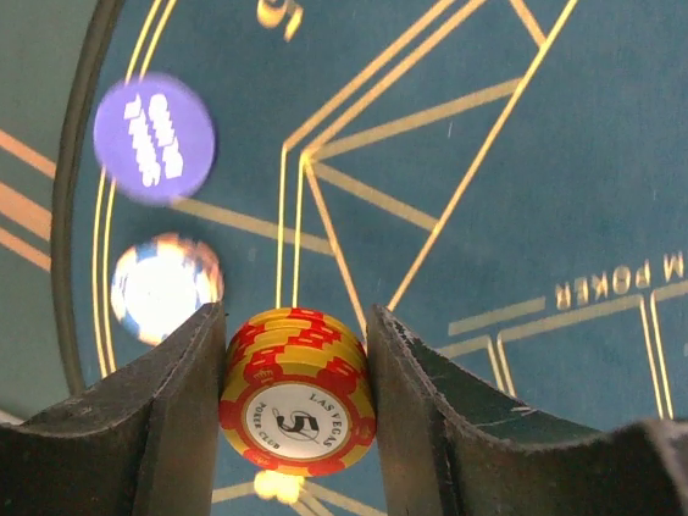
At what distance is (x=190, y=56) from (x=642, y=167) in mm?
175

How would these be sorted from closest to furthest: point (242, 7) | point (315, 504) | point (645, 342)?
point (242, 7) → point (645, 342) → point (315, 504)

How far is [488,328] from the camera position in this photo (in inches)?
9.08

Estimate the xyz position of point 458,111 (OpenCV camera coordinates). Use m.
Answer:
(0.042, -0.054, 0.200)

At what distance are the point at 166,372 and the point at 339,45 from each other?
141 millimetres

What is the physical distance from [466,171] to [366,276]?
58mm

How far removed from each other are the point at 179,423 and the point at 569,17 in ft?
0.602

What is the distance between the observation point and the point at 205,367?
0.114 m

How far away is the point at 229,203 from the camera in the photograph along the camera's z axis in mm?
211

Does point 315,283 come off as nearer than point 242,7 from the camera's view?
No

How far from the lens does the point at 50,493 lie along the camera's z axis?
49 mm

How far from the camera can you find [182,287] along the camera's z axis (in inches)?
7.90

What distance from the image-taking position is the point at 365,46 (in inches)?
7.55

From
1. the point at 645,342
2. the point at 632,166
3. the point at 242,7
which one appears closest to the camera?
the point at 242,7

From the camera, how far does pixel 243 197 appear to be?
0.210m

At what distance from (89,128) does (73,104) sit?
11mm

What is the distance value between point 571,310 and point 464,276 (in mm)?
48

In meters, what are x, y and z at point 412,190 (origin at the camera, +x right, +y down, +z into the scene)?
(0.027, -0.026, 0.210)

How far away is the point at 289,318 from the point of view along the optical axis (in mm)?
134

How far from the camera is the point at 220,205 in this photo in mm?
211

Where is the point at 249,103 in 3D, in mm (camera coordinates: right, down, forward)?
(-36, -59, 198)

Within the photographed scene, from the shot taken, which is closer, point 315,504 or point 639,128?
point 639,128

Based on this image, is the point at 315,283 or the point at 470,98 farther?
the point at 315,283
